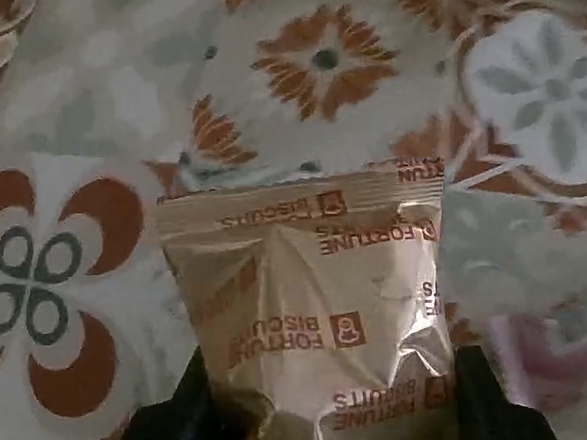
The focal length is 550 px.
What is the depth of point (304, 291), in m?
0.103
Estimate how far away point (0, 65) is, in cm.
20.2
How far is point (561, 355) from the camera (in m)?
0.149
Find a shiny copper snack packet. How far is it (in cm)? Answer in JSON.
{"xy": [306, 284], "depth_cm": 10.4}
